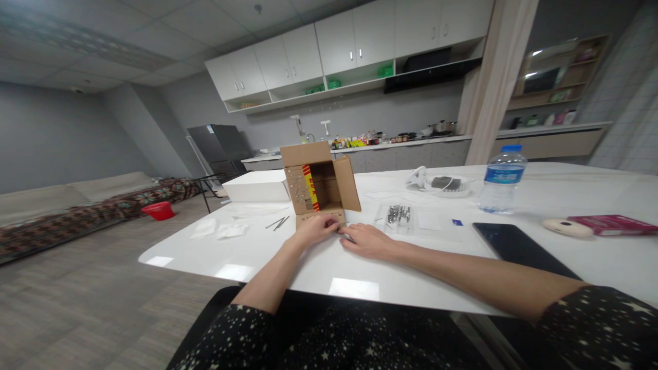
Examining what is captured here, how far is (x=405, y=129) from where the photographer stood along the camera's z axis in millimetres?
2363

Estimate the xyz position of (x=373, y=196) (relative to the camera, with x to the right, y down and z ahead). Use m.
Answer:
(0.183, 0.049, 0.658)

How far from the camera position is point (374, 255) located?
12.61 inches

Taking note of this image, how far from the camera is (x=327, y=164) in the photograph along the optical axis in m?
0.622

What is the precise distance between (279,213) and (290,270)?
1.143ft

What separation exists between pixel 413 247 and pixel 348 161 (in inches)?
11.13

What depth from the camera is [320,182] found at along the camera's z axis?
2.058ft

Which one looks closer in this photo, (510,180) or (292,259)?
(292,259)

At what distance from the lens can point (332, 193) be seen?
0.628 meters

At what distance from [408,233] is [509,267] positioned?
0.619 ft

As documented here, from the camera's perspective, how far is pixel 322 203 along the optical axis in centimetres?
61.3

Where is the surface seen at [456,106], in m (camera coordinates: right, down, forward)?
(1.640, -1.378, 2.069)

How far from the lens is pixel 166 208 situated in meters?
2.615

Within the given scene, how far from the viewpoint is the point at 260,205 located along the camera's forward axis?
2.510ft

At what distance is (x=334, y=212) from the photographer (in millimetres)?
498

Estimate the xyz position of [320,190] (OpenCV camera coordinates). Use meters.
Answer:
(-0.030, 0.018, 0.625)

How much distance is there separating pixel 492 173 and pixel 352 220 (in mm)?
396

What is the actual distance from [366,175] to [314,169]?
375mm

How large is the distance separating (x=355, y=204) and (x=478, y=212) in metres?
0.354
